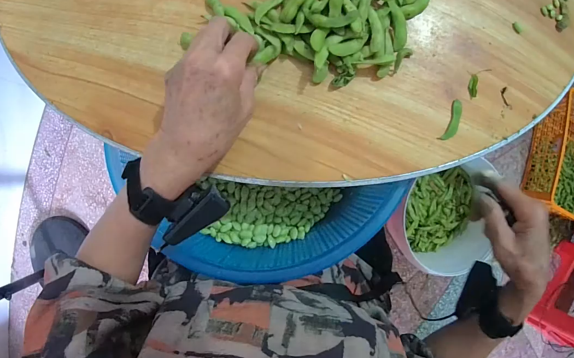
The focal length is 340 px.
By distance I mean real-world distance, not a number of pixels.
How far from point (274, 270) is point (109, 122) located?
0.826ft

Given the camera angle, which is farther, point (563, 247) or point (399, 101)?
point (563, 247)

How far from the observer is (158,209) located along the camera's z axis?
277 millimetres

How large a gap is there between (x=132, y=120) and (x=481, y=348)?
1.579 feet

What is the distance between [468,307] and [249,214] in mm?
316

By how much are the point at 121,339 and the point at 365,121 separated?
1.081ft

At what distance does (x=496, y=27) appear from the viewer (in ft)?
1.061

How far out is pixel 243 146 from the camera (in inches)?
13.20

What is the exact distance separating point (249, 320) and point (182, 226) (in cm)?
10.9

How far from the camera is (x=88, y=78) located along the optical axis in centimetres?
32.9

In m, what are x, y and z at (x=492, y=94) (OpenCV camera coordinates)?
(0.242, -0.096, 0.330)

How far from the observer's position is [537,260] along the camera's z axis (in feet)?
0.824

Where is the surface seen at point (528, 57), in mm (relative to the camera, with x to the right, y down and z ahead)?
(313, -151, 326)

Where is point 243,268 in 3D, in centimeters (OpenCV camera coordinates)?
(-5.0, 10.6, 38.4)

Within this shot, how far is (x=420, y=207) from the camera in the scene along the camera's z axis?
0.869 metres

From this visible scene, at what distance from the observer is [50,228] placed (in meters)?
1.102

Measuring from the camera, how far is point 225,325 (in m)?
0.282

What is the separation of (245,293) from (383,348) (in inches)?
5.97

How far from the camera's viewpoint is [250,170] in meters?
0.337
